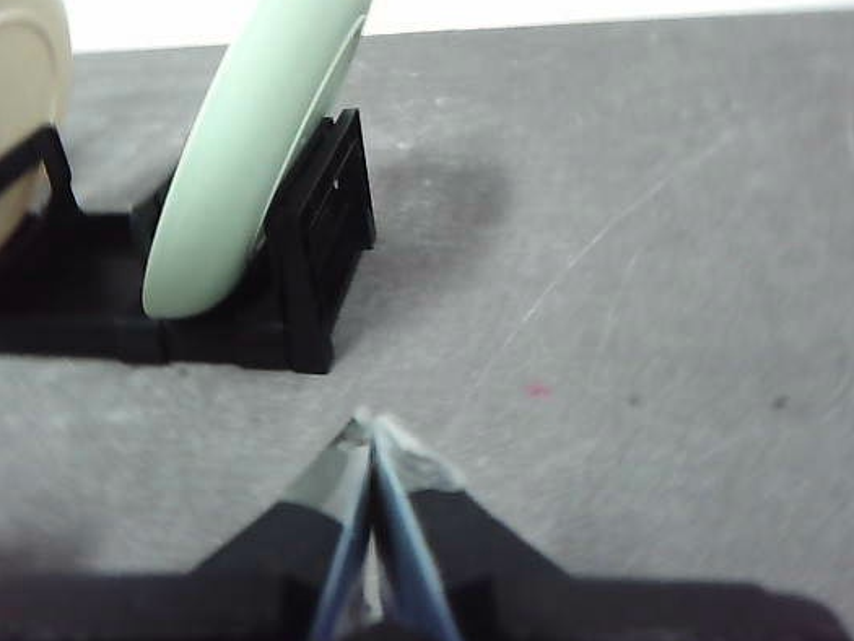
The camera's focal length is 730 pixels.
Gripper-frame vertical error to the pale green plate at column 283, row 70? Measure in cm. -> 5.3 up
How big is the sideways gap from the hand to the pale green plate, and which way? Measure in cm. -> 2.9 left
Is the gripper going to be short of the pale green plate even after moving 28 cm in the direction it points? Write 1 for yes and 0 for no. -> 0
